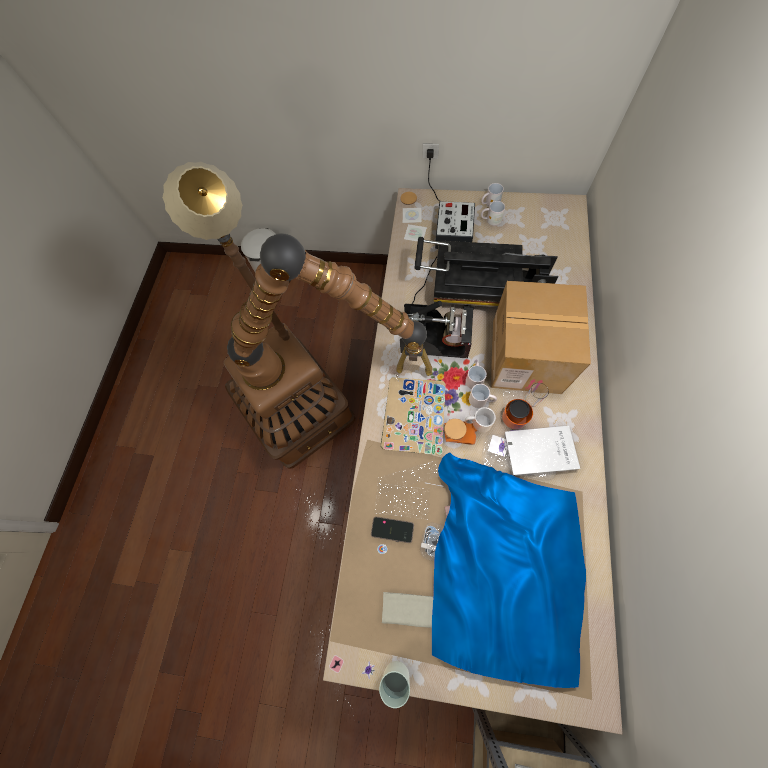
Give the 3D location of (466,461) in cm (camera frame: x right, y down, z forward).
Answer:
(33.6, 31.6, 165.9)

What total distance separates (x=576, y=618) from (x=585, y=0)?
2.21 metres

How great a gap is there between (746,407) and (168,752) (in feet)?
9.20

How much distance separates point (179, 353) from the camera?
2.85 m

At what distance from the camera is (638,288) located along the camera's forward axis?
1.55 meters

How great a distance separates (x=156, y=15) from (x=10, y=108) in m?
0.95

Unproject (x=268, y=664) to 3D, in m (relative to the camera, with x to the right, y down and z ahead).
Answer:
(-0.599, 1.455, 2.112)

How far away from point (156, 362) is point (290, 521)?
1.48 metres

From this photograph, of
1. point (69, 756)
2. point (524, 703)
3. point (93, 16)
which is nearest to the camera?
point (524, 703)

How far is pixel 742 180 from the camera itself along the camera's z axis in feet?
3.44

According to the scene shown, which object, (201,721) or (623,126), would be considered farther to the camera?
(201,721)

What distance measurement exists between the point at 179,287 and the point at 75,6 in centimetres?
162.2

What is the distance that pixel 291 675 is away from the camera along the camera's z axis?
208.7 centimetres

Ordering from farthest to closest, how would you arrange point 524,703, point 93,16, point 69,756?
1. point 69,756
2. point 93,16
3. point 524,703

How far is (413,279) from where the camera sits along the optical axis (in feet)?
6.64

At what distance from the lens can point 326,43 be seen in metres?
1.71

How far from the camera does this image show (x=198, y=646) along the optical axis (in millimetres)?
2166

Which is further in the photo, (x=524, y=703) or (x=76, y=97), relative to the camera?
(x=76, y=97)

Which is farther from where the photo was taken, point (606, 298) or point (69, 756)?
point (69, 756)

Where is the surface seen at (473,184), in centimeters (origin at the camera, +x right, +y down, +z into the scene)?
(49.8, -111.1, 226.6)

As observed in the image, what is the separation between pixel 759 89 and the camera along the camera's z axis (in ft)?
3.34

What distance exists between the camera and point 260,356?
5.719 feet

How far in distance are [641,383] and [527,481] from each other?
54.1 centimetres
